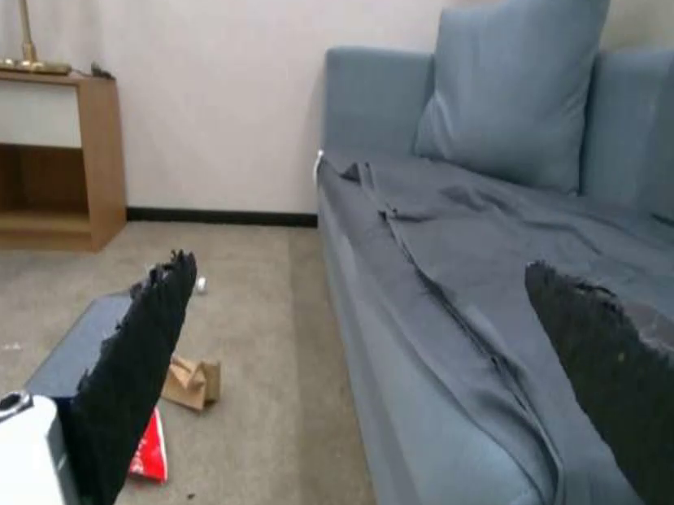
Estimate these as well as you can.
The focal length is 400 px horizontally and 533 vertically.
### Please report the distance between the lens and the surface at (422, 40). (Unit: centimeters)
Around 171.2 centimeters

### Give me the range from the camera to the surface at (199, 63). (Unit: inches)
Around 63.4 inches

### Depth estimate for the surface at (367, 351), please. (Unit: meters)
Around 0.572 meters

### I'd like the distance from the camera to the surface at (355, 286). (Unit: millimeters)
Around 672 millimeters

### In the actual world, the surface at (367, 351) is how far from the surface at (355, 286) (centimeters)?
Around 12.0 centimeters

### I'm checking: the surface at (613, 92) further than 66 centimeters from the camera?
Yep

